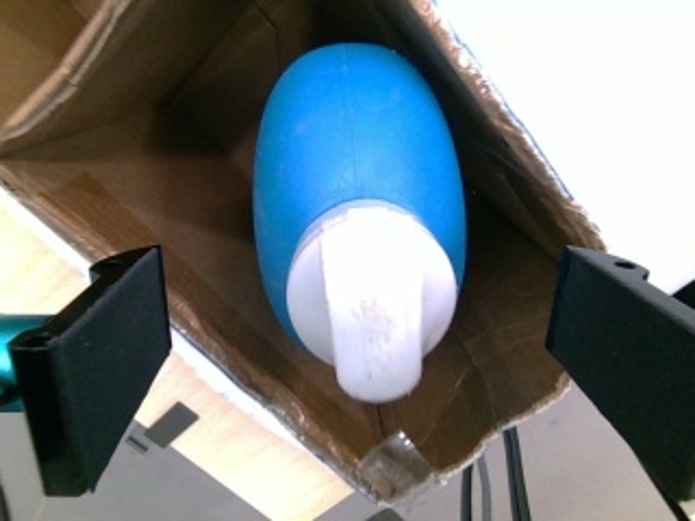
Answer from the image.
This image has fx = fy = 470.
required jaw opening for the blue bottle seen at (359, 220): 5.1cm.
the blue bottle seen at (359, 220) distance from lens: 8.6cm.
